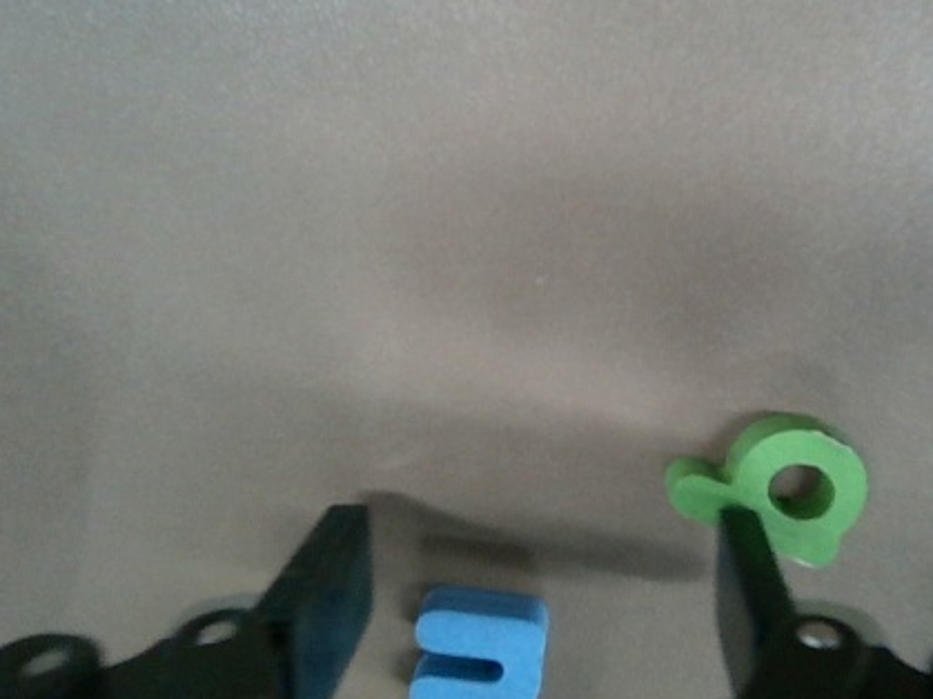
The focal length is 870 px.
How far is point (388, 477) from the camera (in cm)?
15.9
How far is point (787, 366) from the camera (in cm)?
15.5
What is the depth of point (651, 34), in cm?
14.3
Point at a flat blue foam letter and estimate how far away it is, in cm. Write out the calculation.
Pixel: (473, 691)
Edges: (414, 679), (540, 692)
Apparent span = √((540 − 414)² + (692 − 679)²) = 127 px
Physical span ≈ 2.4 cm
Depth = focal length × physical span ÷ apparent span = 870 × 2.4 ÷ 127 = 16.4 cm
